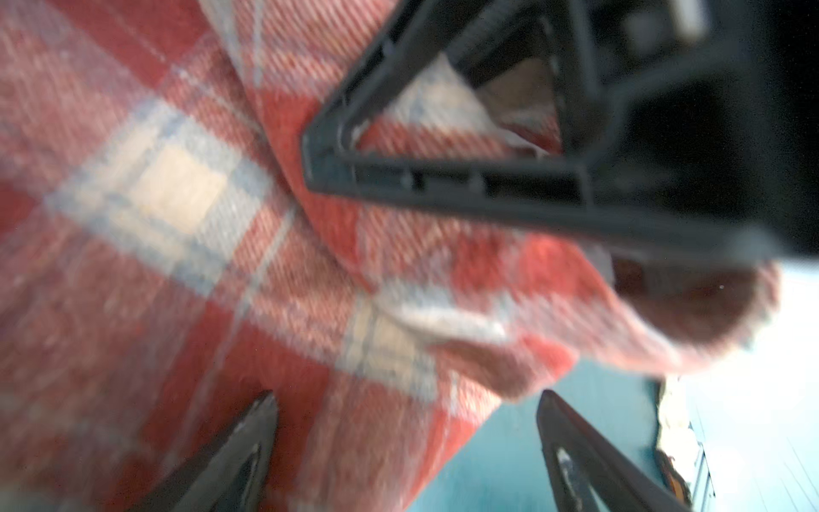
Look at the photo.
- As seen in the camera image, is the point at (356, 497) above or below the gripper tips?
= Below.
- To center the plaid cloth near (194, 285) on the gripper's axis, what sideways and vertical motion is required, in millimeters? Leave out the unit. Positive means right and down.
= -66, -37
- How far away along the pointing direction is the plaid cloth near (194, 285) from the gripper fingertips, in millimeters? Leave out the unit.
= 15
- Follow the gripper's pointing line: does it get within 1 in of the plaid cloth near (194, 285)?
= No.
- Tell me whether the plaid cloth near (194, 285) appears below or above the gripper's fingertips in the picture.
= Above.
